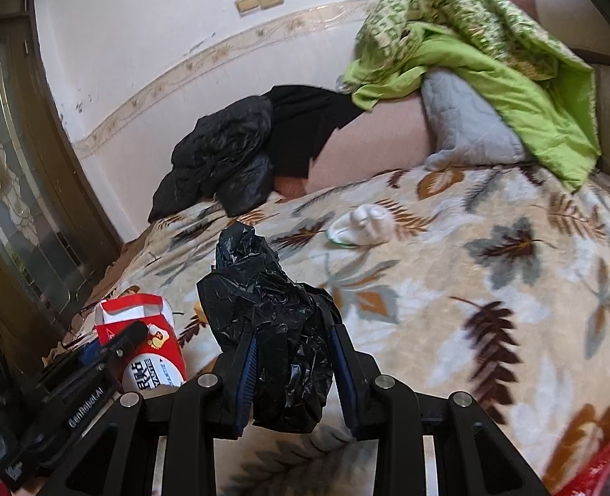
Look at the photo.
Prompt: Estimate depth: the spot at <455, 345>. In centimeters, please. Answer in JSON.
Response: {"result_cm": 21}

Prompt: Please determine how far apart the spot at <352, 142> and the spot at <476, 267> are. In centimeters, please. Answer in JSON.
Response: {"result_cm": 50}

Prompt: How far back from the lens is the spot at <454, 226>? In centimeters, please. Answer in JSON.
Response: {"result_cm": 36}

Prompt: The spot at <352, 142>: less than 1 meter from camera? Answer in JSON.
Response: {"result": true}

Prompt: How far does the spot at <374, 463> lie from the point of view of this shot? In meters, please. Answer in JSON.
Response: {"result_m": 0.15}

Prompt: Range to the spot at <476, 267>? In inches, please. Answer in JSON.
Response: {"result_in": 11}

